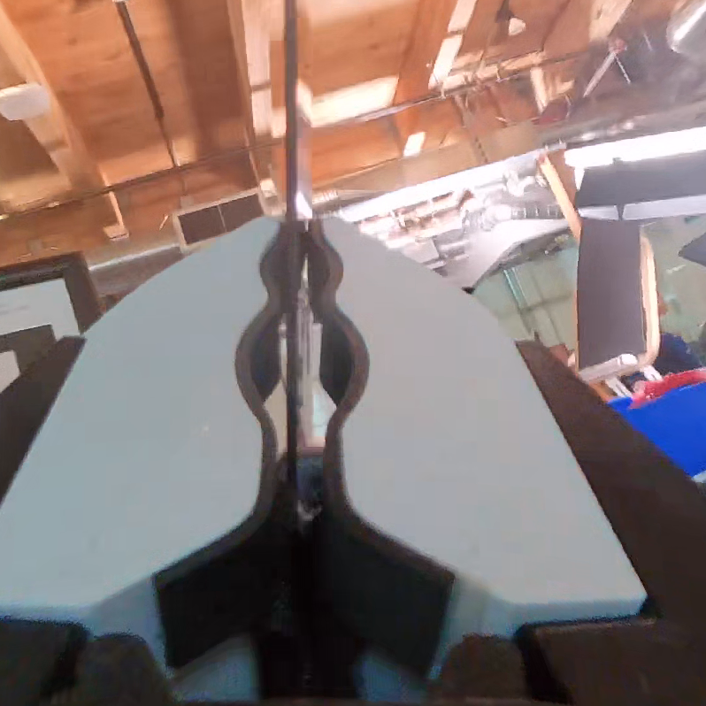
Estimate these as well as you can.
Question: Say the depth of point <514, 513>. Measure in mm. Don't use digits.
Answer: Seventy-six millimetres.

Question: Now find how far point <115, 571> is from point <70, 492>. Measure in mm. Don't use digits.
Answer: Eleven millimetres.

Question: Taking point <527, 520> as the reference, how far behind it is point <205, 29> in depth (mm)? Don't use digits.
Answer: Three thousand eight hundred fifty-one millimetres.

Question: Estimate the camera's range to point <255, 87>. Measure in mm. Don't use digits.
Answer: Four thousand twenty-seven millimetres.

